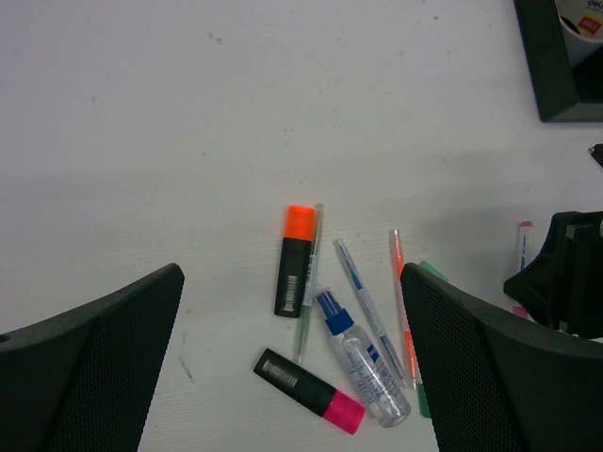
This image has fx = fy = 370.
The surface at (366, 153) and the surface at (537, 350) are 338 millimetres apart.
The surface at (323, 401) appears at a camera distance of 312 millimetres.
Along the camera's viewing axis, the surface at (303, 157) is 376 millimetres out.
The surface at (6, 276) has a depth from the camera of 317 millimetres.
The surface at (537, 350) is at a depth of 65 millimetres.
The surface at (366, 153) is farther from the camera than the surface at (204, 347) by 60 millimetres.
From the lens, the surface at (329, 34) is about 411 millimetres away.
